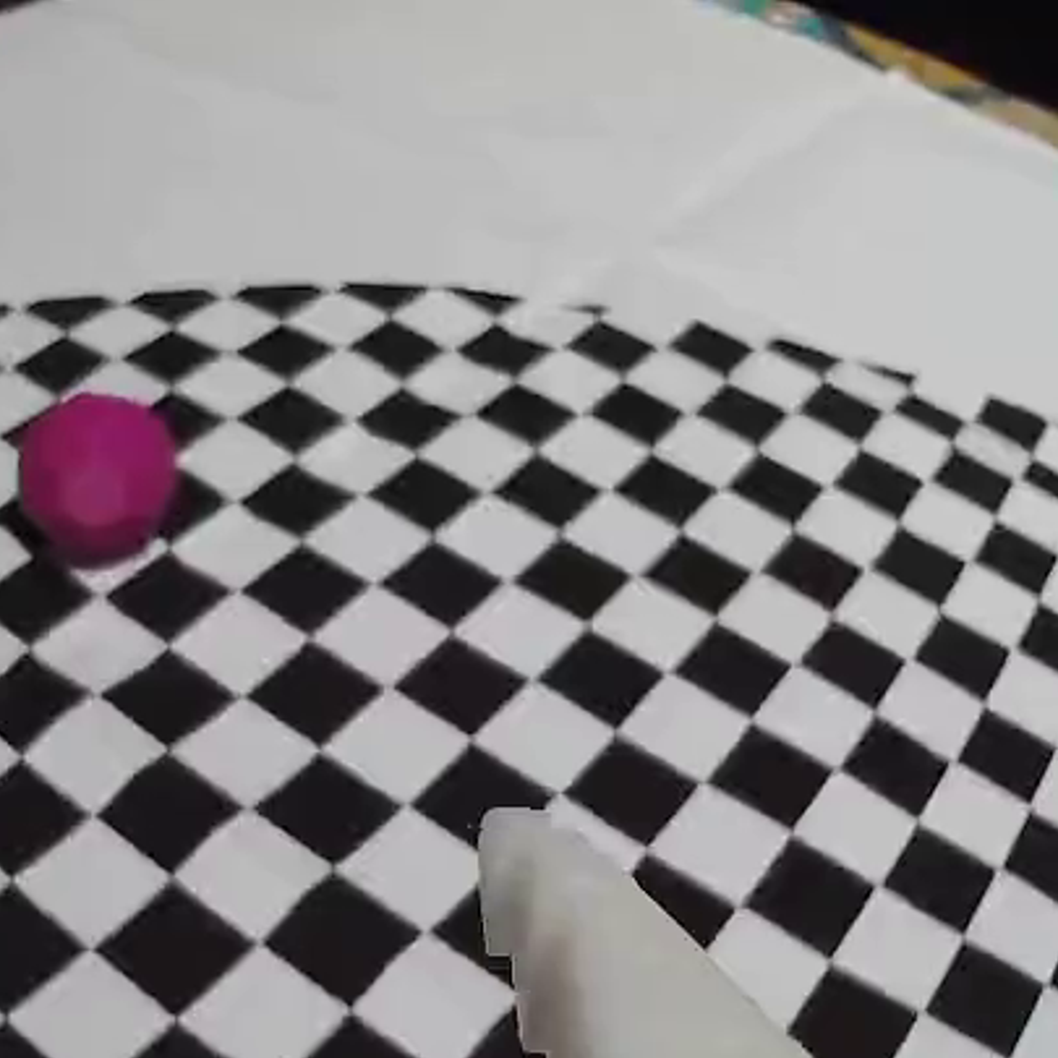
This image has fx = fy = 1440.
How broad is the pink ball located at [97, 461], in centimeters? 3.2 centimeters.
